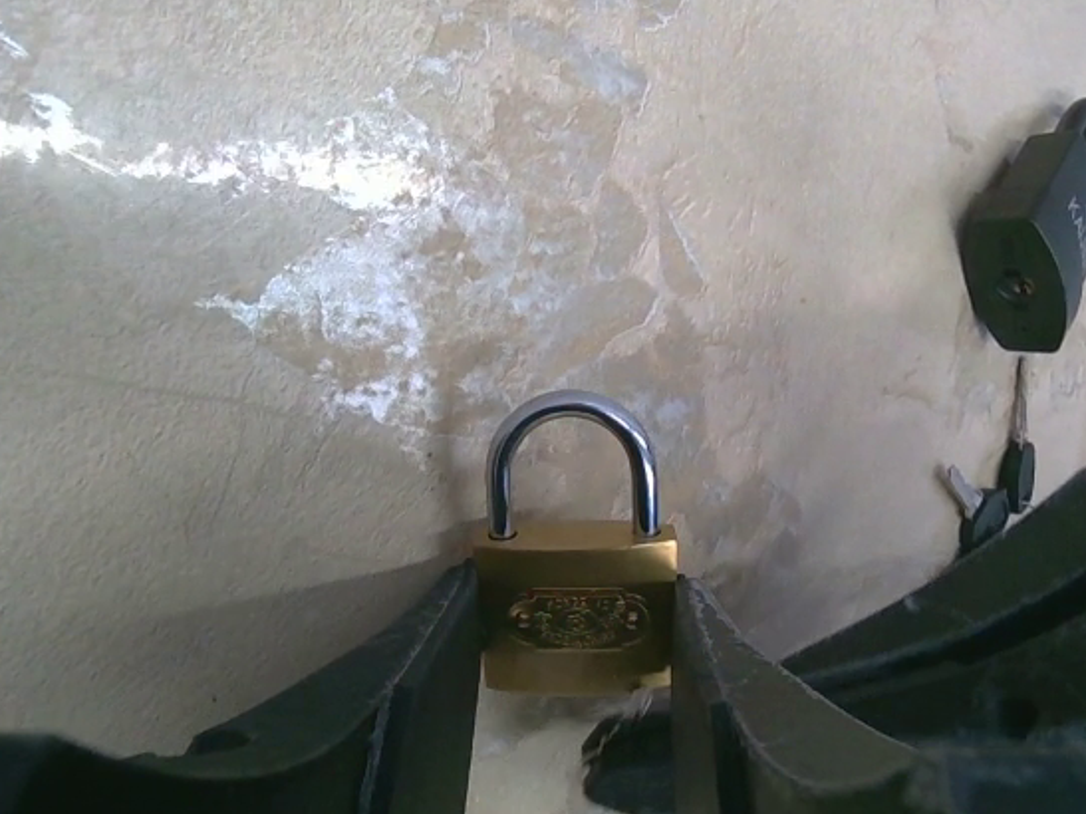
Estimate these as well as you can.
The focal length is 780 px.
[request] If the arm drove the camera straight at either of the small brass padlock at x=576, y=594 or the key at x=1017, y=465 at the same speed, which would leave more time to stop before impact?
[reply] the key
[request] With a horizontal ruler's zero at the left edge of the photo, which has the larger reading, the black padlock at x=1031, y=237 or the small brass padlock at x=576, y=594?
[reply] the black padlock
[request] Suppose scene points in front of the lens get negative z values. Which object's z is the maximum of the two, the key at x=1017, y=465 or the small brass padlock at x=576, y=594?
[reply] the small brass padlock
[request] Ranked by vertical place in the image, with rank 1 nearest the top edge, which of the black padlock at x=1031, y=237 or the key at x=1017, y=465 has the higher-numbered rank?
[reply] the key
[request] In OpenGL-style texture coordinates with v = 0 at the bottom of the image, which has the smaller v, the small brass padlock at x=576, y=594 or the key at x=1017, y=465?
[reply] the small brass padlock
